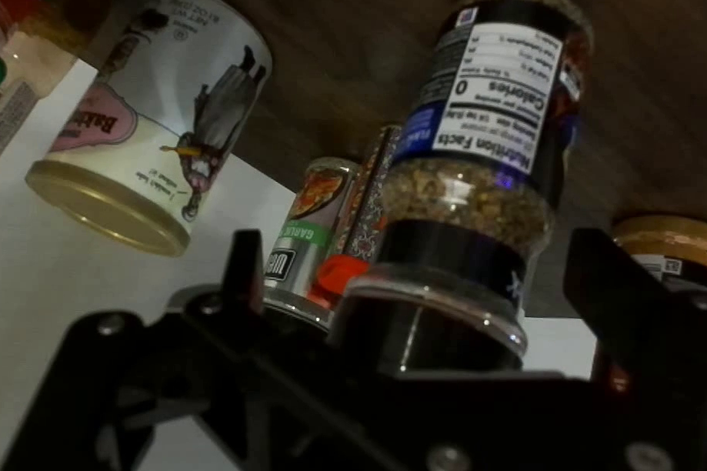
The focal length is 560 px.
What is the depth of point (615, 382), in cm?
24.0
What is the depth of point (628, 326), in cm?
13.0
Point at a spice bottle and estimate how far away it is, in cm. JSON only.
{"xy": [485, 106], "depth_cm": 16.3}
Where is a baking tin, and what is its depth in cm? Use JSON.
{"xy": [163, 106], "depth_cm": 22.0}
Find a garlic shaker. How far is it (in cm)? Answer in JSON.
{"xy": [309, 218], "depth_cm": 31.3}
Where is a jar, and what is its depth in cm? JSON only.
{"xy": [678, 248], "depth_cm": 25.4}
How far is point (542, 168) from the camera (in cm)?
15.8
